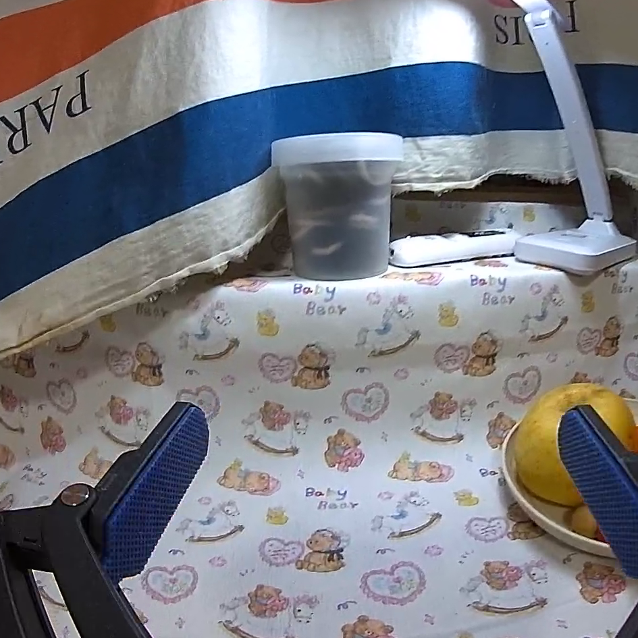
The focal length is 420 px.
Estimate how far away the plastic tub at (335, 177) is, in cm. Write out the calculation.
Actual size ≈ 10.6 cm
Edge pixels: (336, 134), (336, 279)
Apparent size = 279 − 134 = 145 px
Depth = focal length × actual size / apparent size = 420 × 10.6 / 145 = 30.7 cm
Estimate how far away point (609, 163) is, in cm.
34.0
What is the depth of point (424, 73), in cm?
31.0
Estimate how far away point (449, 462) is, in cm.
30.3
